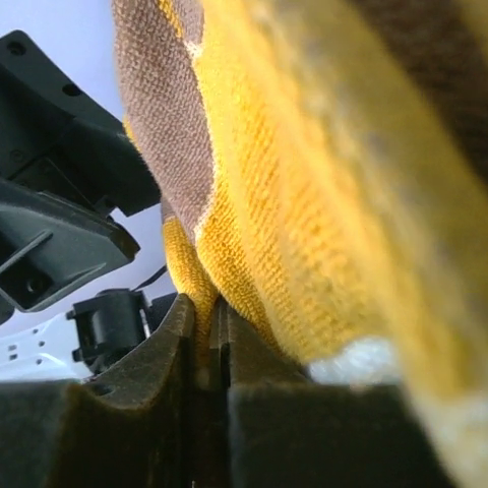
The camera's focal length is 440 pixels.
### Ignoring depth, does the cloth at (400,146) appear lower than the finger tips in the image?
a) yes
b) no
b) no

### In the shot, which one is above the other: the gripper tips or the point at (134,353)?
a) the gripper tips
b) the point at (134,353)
a) the gripper tips

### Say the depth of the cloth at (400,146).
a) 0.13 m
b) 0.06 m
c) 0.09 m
b) 0.06 m

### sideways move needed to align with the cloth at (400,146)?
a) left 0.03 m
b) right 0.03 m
b) right 0.03 m

